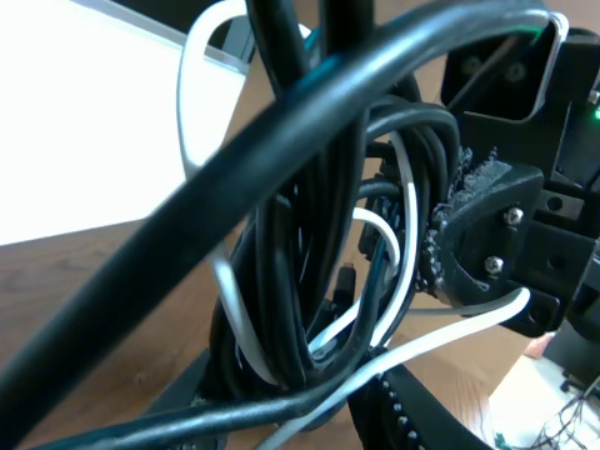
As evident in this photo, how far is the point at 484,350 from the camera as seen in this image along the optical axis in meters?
0.879

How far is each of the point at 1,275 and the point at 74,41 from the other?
1.087 ft

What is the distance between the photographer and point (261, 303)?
76 millimetres

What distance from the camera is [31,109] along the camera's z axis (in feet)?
1.755

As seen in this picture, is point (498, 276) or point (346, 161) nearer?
point (346, 161)

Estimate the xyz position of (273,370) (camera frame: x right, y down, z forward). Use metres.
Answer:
(-0.005, 0.029, 0.082)

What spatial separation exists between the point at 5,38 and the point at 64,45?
0.247 ft

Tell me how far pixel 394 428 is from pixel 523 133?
0.498 ft

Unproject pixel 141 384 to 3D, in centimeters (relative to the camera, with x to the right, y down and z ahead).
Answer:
(-19.1, 19.2, 48.6)

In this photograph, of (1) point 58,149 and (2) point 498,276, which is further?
(1) point 58,149

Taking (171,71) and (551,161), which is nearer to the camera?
(551,161)

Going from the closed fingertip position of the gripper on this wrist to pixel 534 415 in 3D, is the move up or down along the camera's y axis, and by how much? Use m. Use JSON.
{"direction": "down", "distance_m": 1.232}

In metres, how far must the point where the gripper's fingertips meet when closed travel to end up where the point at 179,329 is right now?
0.557

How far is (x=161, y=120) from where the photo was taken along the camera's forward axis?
0.773m

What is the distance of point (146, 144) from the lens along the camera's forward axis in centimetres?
76.8

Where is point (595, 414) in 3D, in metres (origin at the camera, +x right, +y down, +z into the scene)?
(2.133, 1.366, 2.914)

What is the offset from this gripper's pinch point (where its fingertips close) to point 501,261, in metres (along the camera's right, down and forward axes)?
(0.084, -0.019, 0.070)

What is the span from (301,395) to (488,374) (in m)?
0.945

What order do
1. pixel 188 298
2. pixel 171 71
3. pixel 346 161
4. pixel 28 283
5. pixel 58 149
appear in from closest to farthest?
pixel 346 161 → pixel 28 283 → pixel 58 149 → pixel 188 298 → pixel 171 71

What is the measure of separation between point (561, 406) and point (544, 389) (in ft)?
0.578

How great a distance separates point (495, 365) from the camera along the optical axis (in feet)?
2.877

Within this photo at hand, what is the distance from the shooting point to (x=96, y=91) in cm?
61.4

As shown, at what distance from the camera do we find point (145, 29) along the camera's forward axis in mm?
643

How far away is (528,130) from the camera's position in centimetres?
17.4

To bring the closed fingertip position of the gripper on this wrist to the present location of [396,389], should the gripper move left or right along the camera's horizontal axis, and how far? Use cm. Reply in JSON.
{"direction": "right", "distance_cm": 1.9}

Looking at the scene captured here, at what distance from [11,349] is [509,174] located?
524mm

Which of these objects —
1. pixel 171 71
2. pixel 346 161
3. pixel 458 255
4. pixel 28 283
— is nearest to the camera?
pixel 346 161
